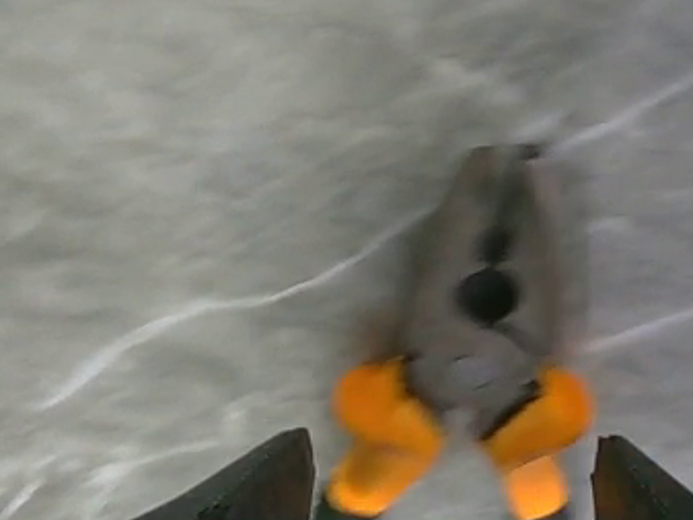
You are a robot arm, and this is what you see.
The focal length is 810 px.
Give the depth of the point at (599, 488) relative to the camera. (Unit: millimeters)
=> 130 mm, roughly.
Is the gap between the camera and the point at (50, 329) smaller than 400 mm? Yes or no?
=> Yes
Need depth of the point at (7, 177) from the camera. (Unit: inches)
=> It's roughly 5.1 in from the lens.
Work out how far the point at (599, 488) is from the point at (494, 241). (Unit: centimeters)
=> About 4.8 cm apart.
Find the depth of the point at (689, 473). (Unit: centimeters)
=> 17.1 cm.
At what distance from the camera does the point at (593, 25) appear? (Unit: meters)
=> The point at (593, 25) sits about 0.108 m away.
